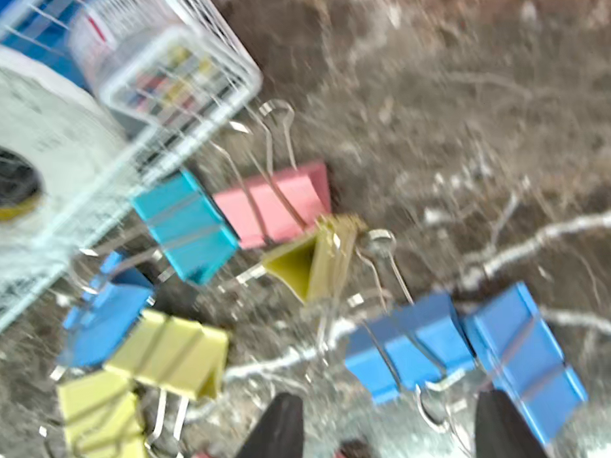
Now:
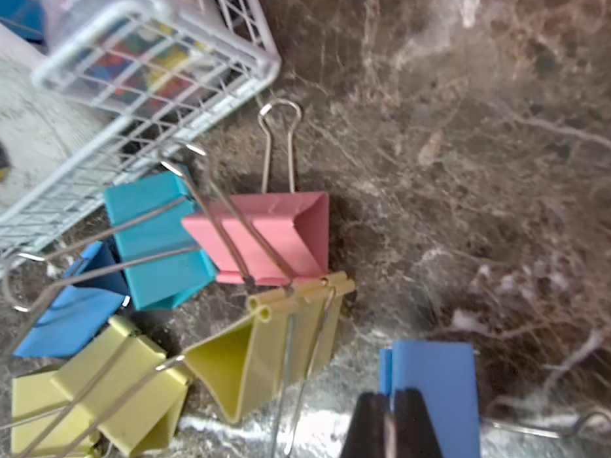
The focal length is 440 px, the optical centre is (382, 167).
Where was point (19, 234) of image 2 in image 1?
[37, 263]
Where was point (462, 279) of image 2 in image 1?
[425, 188]
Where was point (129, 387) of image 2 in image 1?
[178, 354]
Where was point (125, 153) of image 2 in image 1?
[142, 165]
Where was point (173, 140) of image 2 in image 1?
[179, 151]
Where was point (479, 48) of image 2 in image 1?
[406, 38]
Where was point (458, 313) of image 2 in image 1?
[428, 212]
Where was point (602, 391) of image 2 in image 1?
[525, 228]
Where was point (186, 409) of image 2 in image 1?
[227, 364]
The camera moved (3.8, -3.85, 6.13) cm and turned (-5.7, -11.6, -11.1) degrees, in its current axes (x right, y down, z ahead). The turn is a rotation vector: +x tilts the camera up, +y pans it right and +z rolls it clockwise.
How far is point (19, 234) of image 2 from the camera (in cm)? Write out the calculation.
Match in image 1: (37, 263)
Lens distortion: small, but non-square pixels can throw off triangulation
Estimated depth ~ 21.1 cm
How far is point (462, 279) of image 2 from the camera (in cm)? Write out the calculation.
Match in image 1: (425, 188)
Lens distortion: small, but non-square pixels can throw off triangulation
Estimated depth ~ 14.9 cm
